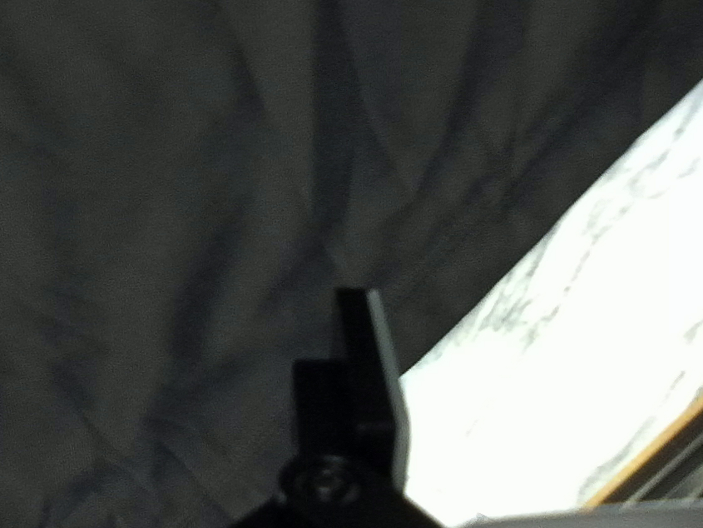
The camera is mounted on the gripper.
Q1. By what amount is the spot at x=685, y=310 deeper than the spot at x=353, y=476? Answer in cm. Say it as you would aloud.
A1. Twenty-one centimetres.

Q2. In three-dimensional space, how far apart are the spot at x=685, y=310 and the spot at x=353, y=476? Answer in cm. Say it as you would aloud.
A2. Twenty-four centimetres.

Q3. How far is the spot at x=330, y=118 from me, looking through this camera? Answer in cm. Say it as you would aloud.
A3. Twenty-seven centimetres.

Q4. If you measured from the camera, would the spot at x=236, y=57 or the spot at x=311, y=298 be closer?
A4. The spot at x=236, y=57.

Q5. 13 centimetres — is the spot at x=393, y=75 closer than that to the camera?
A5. No.

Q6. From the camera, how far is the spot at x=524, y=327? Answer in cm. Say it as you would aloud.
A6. Thirty-one centimetres.

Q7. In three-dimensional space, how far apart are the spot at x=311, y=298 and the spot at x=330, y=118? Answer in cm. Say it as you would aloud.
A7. Six centimetres.

